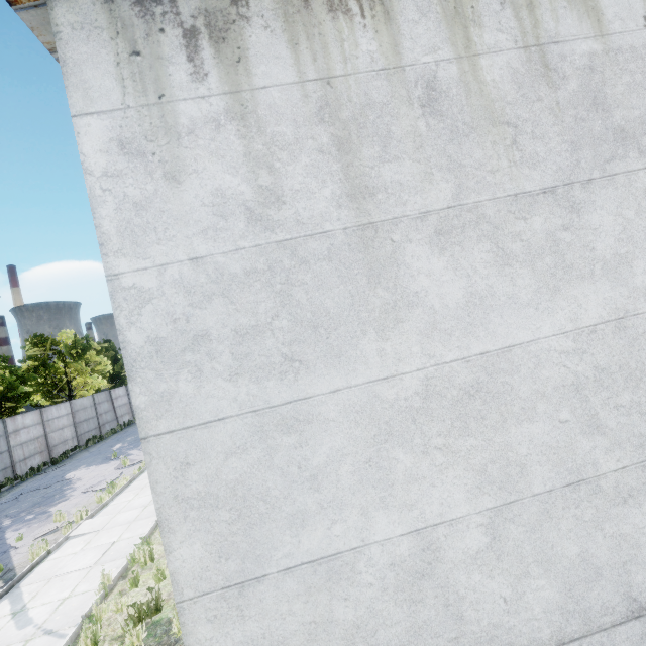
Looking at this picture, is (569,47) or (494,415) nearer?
(494,415)

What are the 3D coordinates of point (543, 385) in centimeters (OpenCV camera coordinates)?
(203, 57, 297)

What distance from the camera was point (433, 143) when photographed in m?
2.99

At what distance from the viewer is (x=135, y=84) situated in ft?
9.09

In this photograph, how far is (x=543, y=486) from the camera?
2.92m

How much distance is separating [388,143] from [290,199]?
3.43 feet

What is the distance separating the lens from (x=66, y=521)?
11.5 metres

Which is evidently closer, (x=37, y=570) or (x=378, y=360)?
(x=378, y=360)

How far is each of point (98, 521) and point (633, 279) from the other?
14.7 m

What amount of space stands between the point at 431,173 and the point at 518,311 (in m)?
1.50

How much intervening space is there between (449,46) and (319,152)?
1650 millimetres

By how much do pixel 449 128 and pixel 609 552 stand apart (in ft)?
13.6

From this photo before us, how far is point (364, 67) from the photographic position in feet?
9.73

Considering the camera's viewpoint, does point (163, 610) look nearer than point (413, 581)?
No

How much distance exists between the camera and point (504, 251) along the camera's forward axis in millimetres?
2998

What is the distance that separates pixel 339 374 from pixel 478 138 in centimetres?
256

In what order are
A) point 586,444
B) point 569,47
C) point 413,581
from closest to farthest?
point 413,581 < point 586,444 < point 569,47

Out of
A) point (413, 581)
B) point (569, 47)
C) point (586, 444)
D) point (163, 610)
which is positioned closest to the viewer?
point (413, 581)

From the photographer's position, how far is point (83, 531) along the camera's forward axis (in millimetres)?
10195

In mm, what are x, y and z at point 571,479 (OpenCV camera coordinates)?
(2269, 1431, 2945)

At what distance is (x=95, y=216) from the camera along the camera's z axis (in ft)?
8.81

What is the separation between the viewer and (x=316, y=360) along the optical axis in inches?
110

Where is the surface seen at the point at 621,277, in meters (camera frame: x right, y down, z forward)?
(2.86, -0.44, 3.09)
